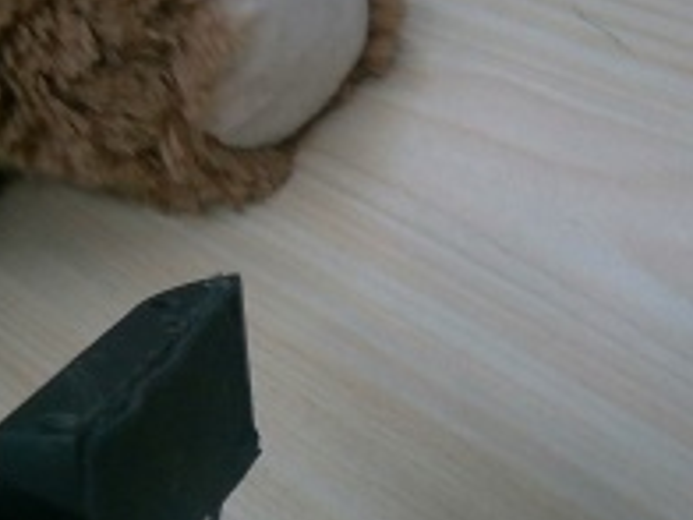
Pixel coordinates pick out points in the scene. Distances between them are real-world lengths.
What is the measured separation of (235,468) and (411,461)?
0.199 ft

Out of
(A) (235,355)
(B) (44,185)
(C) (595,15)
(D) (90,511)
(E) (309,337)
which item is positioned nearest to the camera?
(D) (90,511)

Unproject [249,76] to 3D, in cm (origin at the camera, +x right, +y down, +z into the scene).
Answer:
(-1.9, -3.9, 16.7)

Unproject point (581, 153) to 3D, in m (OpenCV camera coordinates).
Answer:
(0.053, -0.024, 0.169)

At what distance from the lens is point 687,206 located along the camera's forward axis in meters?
0.155

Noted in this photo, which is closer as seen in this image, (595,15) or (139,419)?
(139,419)

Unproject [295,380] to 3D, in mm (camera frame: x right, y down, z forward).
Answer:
(-10, 25, 162)

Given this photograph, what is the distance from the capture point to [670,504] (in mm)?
128

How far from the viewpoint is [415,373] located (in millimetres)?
155

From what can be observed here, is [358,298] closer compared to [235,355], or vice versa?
[235,355]

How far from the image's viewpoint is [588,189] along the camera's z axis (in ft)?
0.538

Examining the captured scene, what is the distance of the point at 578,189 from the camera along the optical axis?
0.540ft

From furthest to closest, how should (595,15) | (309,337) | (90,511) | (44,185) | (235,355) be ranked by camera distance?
(44,185) → (595,15) → (309,337) → (235,355) → (90,511)

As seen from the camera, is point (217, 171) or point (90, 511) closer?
point (90, 511)

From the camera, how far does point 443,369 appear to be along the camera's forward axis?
15.3 cm

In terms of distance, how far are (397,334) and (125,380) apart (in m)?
0.092

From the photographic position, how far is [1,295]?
19.6 cm

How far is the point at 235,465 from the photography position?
9.3cm

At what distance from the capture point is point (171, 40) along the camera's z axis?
0.539ft

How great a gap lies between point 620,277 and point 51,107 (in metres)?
0.123

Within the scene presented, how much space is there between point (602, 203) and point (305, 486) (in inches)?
3.34

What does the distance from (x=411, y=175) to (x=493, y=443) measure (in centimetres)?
6.7
